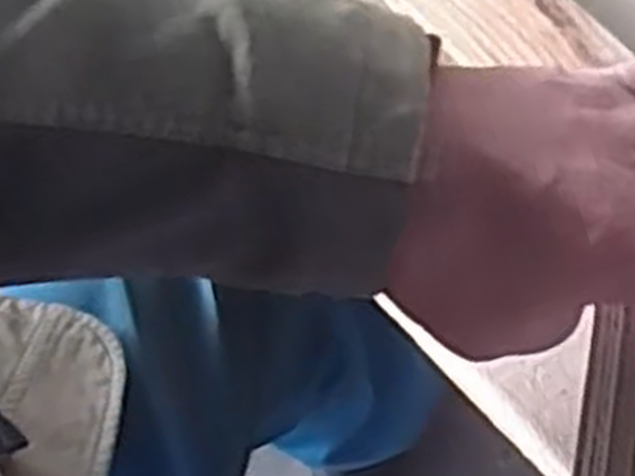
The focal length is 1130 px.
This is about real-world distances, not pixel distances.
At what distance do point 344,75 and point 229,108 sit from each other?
0.110 ft

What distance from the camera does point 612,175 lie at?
0.329 meters

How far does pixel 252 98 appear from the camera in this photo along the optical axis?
321 mm

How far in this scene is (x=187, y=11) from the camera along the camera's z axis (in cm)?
32.8

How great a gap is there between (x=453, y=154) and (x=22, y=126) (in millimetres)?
116

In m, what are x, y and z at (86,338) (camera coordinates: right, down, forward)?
(-0.110, 0.049, 0.575)

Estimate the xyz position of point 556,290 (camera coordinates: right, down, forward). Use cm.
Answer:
(7.1, 1.5, 33.1)

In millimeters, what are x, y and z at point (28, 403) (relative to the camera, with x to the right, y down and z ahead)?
(-129, 76, 538)

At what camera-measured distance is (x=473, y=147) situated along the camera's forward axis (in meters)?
0.333

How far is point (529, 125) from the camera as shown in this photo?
34.3cm

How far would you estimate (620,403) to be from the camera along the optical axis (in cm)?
37.0

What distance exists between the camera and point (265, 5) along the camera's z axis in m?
0.328

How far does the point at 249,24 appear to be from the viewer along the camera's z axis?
32.4 centimetres

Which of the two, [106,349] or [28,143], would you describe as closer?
[28,143]

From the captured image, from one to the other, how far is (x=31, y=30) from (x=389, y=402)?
71.9cm

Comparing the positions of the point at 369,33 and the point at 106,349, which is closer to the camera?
the point at 369,33

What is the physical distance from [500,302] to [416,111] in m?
0.063

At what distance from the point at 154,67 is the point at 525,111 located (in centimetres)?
11.0

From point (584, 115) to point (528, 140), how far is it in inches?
0.88

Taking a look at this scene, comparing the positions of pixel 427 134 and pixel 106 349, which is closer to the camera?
pixel 427 134

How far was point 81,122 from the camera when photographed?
319 millimetres
